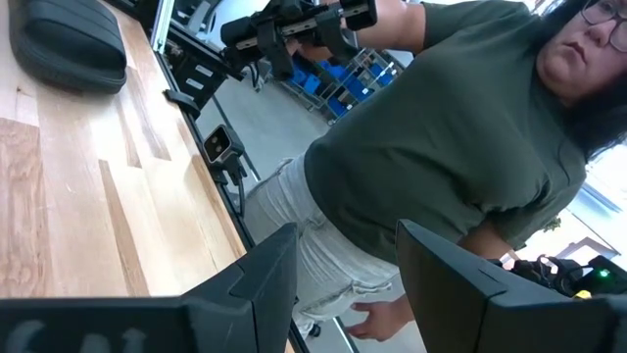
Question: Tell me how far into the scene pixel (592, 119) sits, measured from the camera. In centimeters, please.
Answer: 48.6 centimeters

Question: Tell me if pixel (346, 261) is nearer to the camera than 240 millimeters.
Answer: nope

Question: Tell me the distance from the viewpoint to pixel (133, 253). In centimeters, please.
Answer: 24.8 centimeters

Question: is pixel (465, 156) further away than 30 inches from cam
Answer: nope

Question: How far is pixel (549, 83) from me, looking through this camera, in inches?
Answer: 18.9 inches

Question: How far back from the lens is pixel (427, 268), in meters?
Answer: 0.081 meters

